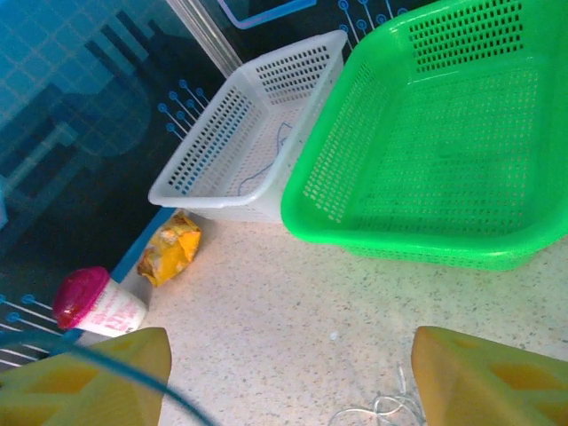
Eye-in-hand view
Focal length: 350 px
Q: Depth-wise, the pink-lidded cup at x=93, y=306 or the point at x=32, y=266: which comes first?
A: Of the pink-lidded cup at x=93, y=306 and the point at x=32, y=266, nearest the camera position is the pink-lidded cup at x=93, y=306.
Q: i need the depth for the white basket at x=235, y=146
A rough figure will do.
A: The z-distance from the camera to the white basket at x=235, y=146 is 671mm.
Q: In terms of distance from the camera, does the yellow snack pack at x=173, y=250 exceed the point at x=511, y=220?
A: yes
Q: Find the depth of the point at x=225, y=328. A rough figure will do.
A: Judging by eye, the point at x=225, y=328 is 448mm from the camera.
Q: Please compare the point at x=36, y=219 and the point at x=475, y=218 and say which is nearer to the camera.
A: Between the point at x=36, y=219 and the point at x=475, y=218, the lens is nearest to the point at x=475, y=218.
